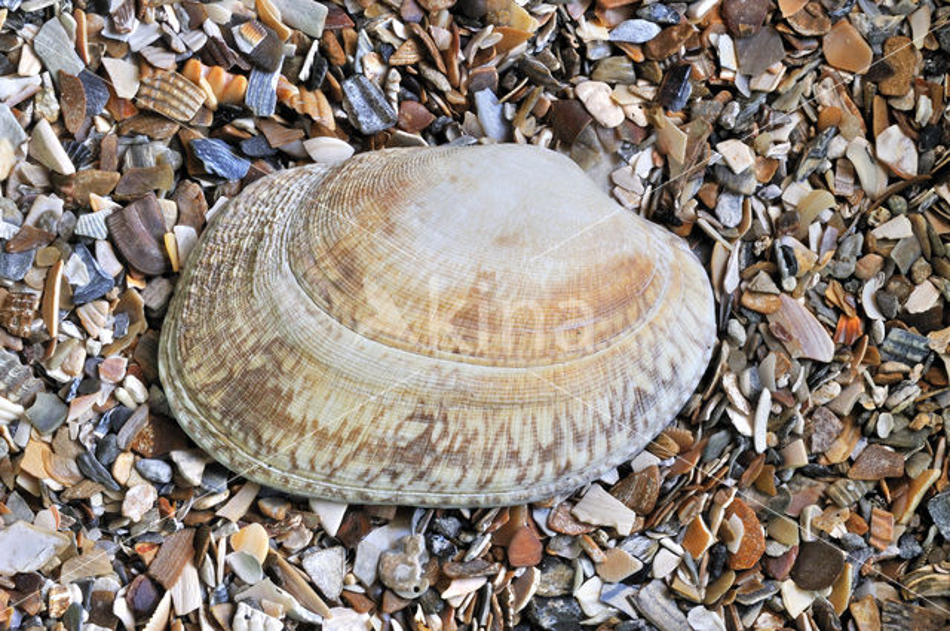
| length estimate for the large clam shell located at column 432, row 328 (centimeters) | 4.9 |
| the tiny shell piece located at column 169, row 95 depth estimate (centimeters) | 14.9 |
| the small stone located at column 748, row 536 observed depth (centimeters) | 15.2 |
